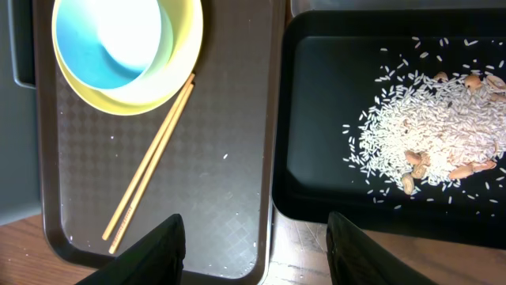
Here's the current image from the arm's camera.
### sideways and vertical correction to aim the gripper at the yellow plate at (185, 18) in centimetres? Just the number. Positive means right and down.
[-7.1, -7.7]

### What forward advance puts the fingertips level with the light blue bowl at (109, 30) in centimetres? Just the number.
25.0

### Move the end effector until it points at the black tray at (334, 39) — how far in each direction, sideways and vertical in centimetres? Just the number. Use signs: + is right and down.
[8.1, -5.8]

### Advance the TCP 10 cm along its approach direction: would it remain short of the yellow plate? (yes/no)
yes

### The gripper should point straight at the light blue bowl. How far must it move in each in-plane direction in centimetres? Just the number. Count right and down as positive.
[-16.6, -6.6]

